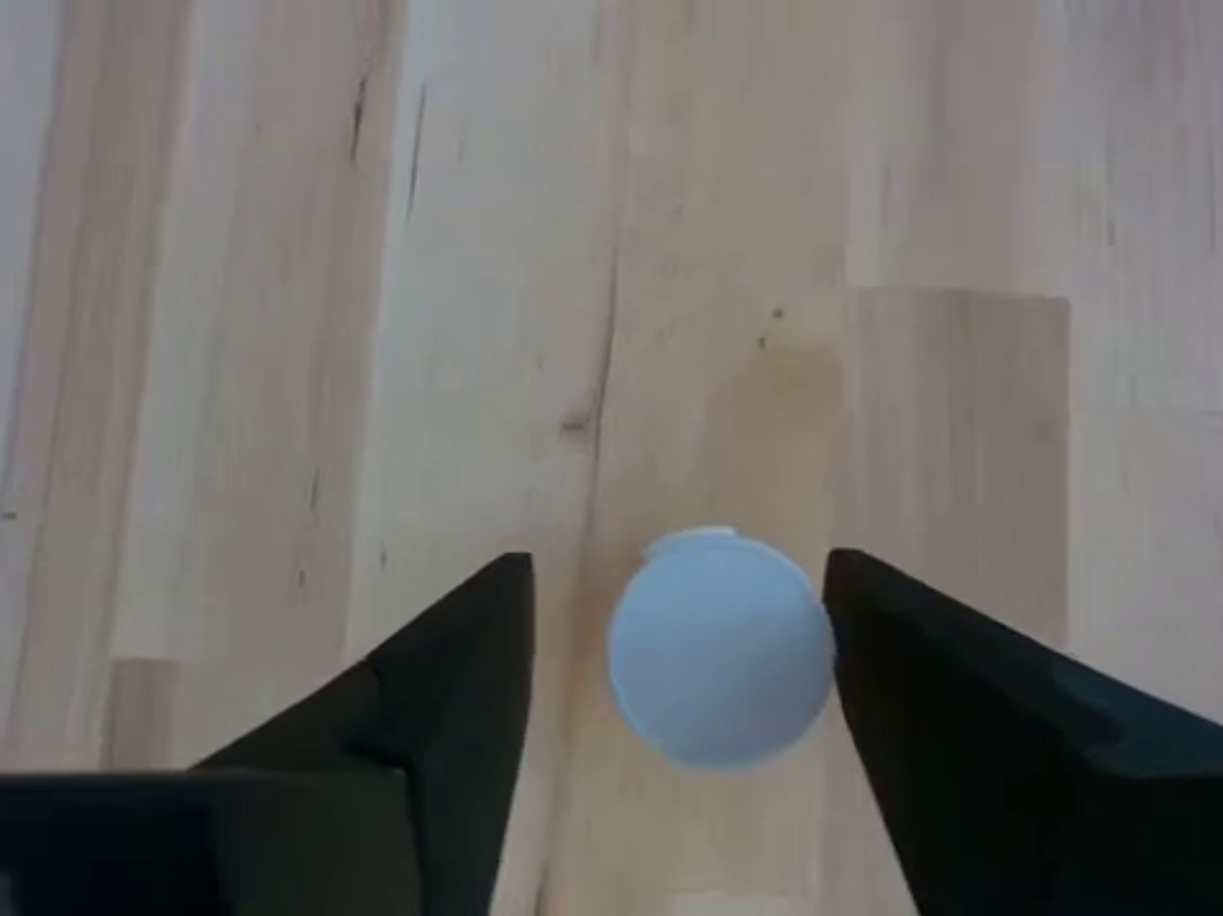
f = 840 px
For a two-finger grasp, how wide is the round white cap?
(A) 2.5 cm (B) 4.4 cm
(A) 2.5 cm
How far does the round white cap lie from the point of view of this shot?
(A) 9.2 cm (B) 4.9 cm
(A) 9.2 cm
